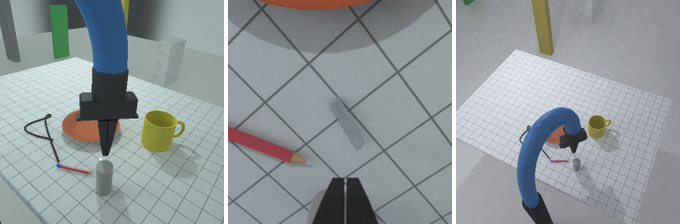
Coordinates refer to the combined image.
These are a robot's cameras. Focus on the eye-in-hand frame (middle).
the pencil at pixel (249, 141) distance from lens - 5.5 in.
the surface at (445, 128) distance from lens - 5.5 in.
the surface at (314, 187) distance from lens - 6.3 in.
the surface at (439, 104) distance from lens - 5.3 in.
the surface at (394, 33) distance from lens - 4.8 in.
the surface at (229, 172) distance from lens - 6.2 in.
